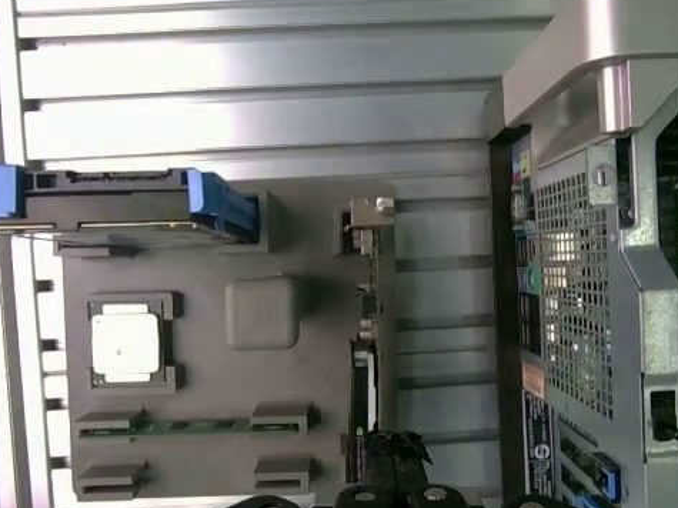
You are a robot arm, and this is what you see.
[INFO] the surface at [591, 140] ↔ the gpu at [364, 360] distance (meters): 0.15
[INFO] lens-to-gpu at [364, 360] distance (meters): 0.29
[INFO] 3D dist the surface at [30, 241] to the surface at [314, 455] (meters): 0.24
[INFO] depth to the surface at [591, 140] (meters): 0.24
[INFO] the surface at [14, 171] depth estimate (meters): 0.22
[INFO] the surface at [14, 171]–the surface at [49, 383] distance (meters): 0.21
